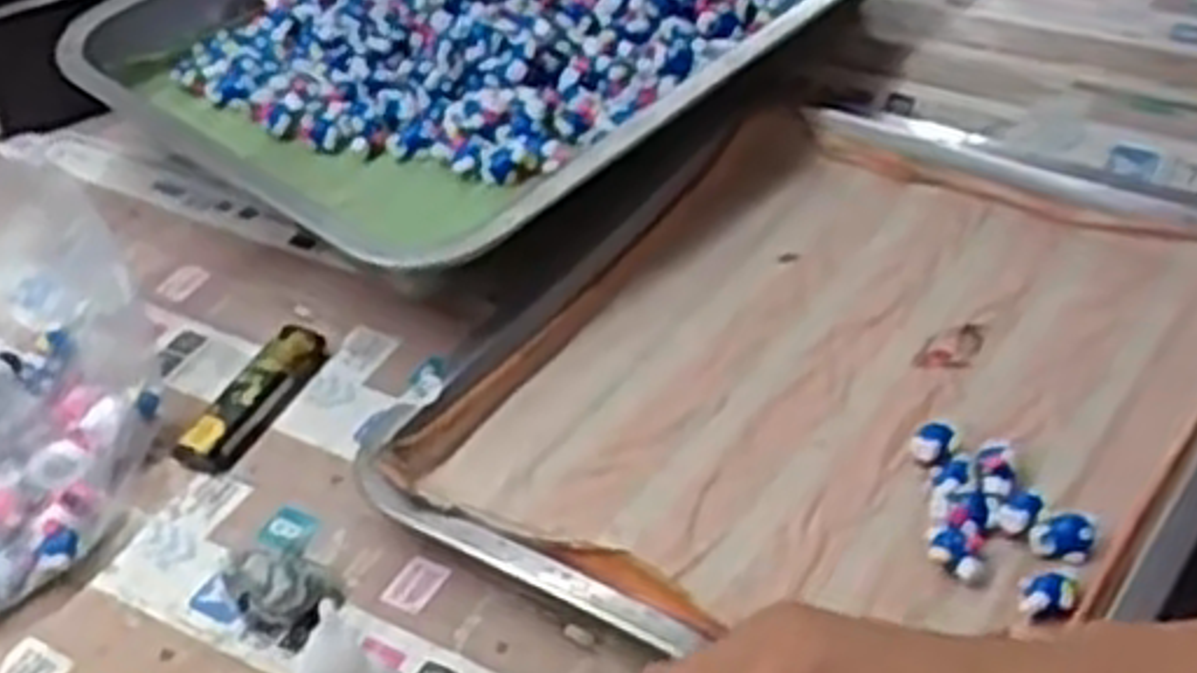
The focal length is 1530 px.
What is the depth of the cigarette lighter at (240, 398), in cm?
60.1
